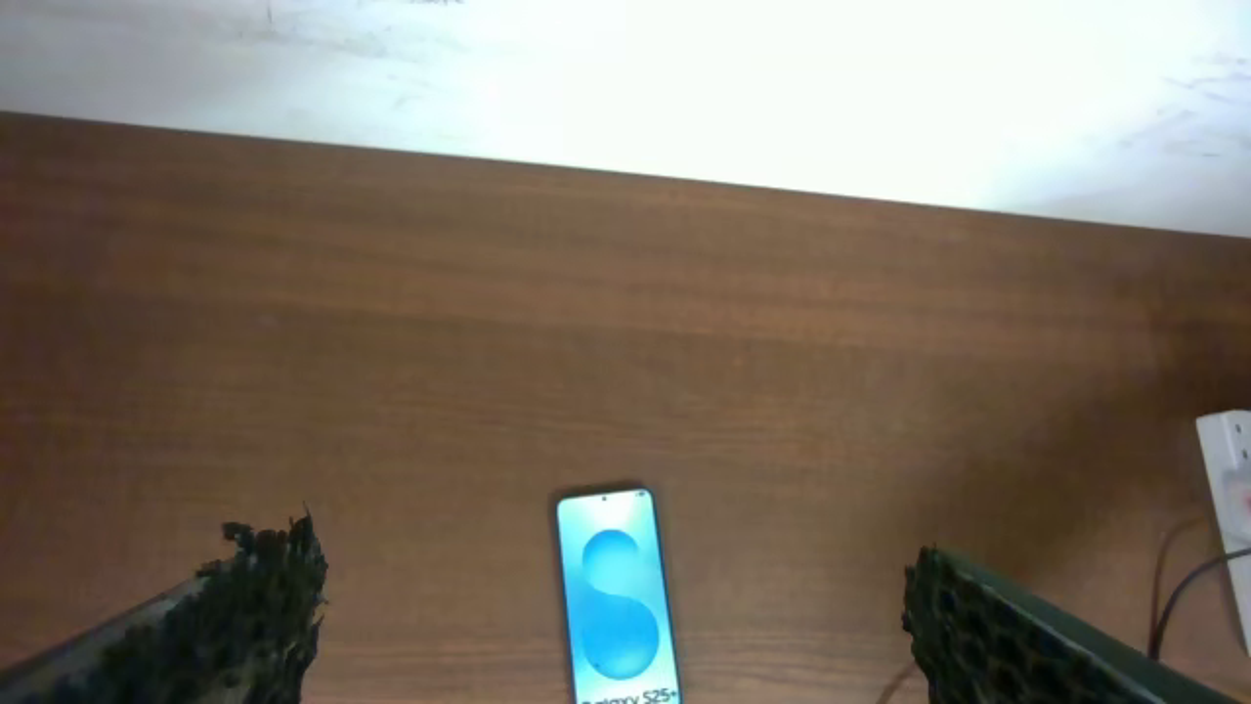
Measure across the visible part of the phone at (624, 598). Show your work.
Actual size ≈ 7.2 cm
Opposite edges: (565, 605), (664, 594)
Apparent size = sqrt((664 - 565)^2 + (605 - 594)^2) = 100 px
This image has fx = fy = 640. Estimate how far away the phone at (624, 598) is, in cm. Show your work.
Depth = focal length * actual size / apparent size = 640 * 7.2 / 100 = 46.1 cm
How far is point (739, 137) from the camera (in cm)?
51.7
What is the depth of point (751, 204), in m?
0.577
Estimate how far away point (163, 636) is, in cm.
6.4
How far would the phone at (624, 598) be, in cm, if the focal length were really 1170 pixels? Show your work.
Depth = focal length * actual size / apparent size = 1170 * 7.2 / 100 = 84.2 cm
